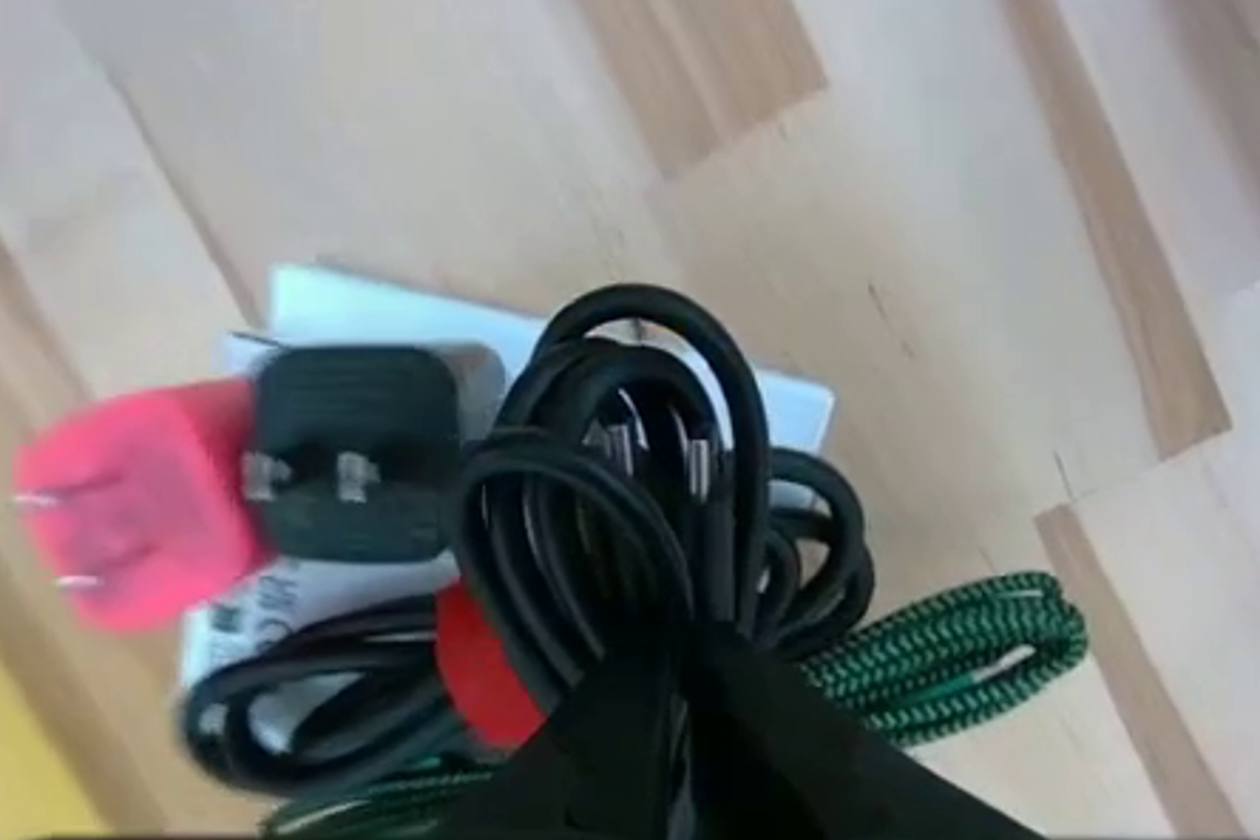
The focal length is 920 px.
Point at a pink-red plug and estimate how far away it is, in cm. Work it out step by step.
Position in the image: (146, 537)
Edges: (125, 394), (159, 621)
Size in the image = √((159 - 125)² + (621 - 394)²) = 230 px
Actual size ≈ 3.5 cm
Distance from the camera = focal length · actual size / size in the image = 920 · 3.5 / 230 = 14.0 cm
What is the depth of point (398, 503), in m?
0.141
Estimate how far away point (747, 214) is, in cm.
19.0
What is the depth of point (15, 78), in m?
0.200
